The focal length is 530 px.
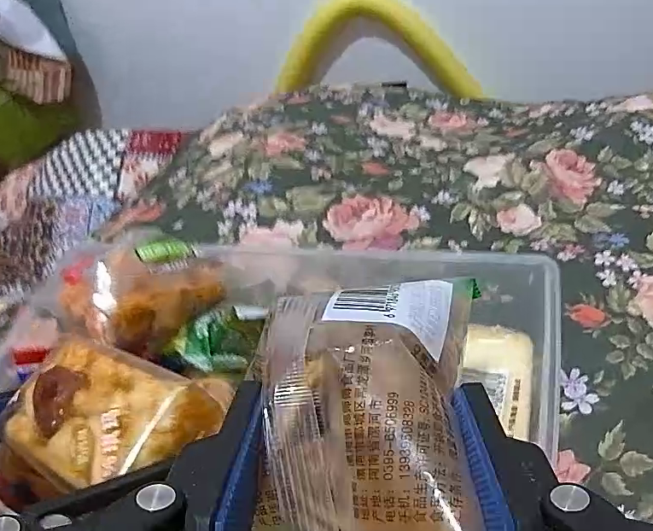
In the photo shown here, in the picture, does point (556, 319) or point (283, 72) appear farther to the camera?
point (283, 72)

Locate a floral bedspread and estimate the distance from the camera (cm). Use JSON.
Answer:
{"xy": [628, 251], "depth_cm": 29.6}

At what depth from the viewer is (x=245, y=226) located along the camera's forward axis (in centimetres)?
37.2

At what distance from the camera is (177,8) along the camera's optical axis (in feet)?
4.275

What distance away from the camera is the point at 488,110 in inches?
23.61

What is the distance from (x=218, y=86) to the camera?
56.71 inches

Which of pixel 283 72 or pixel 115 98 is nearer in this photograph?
pixel 283 72

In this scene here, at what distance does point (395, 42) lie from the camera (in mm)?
1240

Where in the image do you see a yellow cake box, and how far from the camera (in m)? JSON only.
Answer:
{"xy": [501, 362], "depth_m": 0.182}

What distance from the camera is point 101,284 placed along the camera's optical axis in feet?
0.733

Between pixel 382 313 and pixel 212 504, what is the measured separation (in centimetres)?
7.0

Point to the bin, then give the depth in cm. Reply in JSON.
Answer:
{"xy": [547, 320], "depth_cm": 17.8}

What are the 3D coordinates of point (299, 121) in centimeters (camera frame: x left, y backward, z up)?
(3.0, -54.2, 15.1)

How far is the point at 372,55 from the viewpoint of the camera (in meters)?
1.278

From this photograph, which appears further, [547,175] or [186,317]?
[547,175]

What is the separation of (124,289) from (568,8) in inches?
49.00

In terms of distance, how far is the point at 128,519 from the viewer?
0.070 metres

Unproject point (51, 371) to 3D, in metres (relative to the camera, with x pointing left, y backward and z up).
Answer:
(0.095, -0.162, -0.036)

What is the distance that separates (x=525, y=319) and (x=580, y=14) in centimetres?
118.8

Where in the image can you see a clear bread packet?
(363, 431)

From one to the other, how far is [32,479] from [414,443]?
0.160m
